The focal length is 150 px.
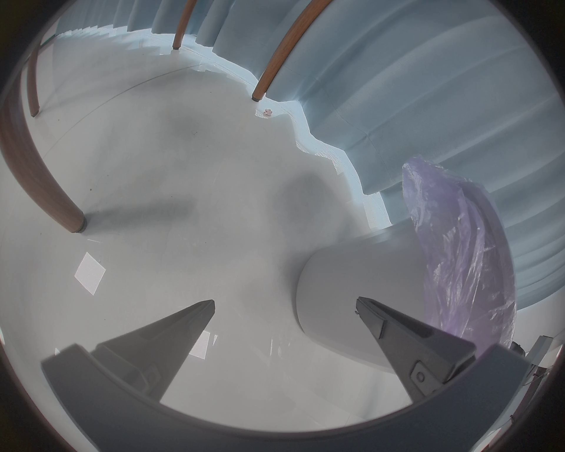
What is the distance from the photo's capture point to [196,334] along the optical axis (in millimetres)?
69

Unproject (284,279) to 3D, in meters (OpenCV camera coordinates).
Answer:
(0.003, 0.081, 0.226)

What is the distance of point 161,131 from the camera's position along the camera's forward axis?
0.176 meters

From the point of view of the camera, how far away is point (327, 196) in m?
0.344

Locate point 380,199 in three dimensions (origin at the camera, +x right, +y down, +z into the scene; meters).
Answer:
(0.335, -0.093, 0.463)

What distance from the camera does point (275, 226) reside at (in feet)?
0.804

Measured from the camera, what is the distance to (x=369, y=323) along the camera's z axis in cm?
7.1

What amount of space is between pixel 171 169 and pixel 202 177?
1.85 inches

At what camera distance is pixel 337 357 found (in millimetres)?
227

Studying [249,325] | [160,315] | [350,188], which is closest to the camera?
[160,315]

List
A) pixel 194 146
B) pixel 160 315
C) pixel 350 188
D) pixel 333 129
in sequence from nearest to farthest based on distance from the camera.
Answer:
pixel 160 315 → pixel 194 146 → pixel 333 129 → pixel 350 188

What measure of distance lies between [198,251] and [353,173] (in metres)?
0.452

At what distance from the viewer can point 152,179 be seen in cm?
15.9

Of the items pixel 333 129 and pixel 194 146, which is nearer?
pixel 194 146

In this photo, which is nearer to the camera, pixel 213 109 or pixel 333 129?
pixel 213 109

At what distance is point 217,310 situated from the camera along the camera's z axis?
0.531ft

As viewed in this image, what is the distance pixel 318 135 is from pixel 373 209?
0.310 metres

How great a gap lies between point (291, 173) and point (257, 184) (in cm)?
8.9

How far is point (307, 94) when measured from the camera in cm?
34.9

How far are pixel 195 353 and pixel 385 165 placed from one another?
528mm

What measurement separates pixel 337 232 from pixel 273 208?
0.161m

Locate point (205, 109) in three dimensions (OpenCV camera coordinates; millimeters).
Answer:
(-149, -226, 230)

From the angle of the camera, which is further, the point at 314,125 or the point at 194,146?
the point at 314,125
